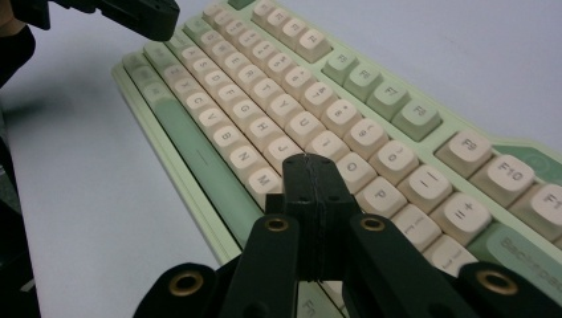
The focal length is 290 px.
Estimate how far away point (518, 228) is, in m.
0.118
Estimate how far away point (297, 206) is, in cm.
7.5
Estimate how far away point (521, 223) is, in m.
0.119
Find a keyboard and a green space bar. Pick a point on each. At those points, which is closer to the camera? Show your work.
Keyboard: at (255, 92), depth ≈ 18.1 cm
Green space bar: at (232, 202), depth ≈ 14.5 cm
Comparison: 14.5 < 18.1
Closer: green space bar
